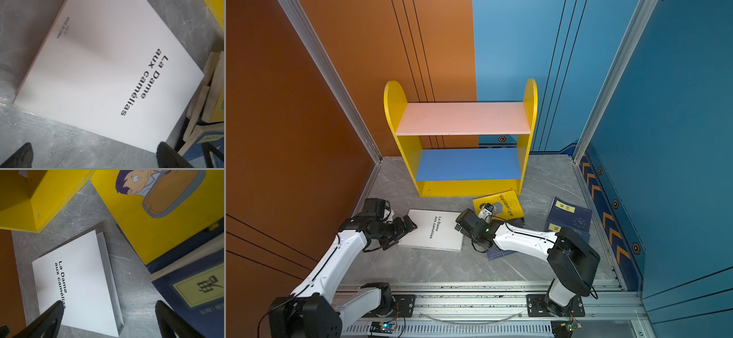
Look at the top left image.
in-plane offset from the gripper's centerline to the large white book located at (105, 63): 1.4cm to the right and 2.9cm up
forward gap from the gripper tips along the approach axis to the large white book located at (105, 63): 8.8cm
